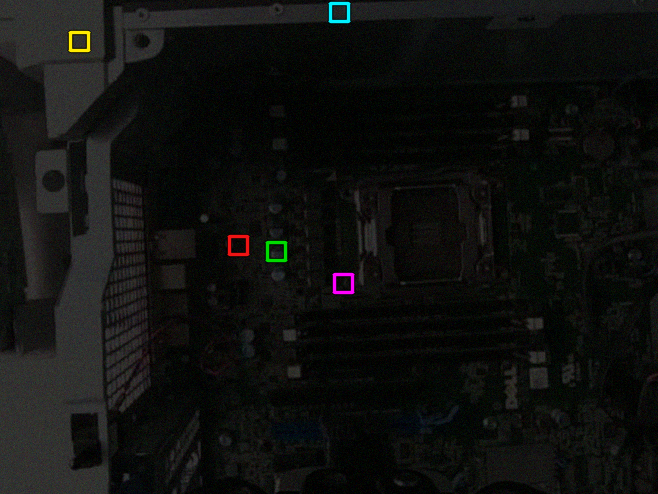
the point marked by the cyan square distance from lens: 8.3 inches.
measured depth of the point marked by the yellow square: 8.1 inches.
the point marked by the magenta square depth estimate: 14.3 inches.
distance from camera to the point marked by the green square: 13.9 inches.
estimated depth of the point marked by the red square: 14.1 inches.
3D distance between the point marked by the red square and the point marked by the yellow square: 6.8 inches.
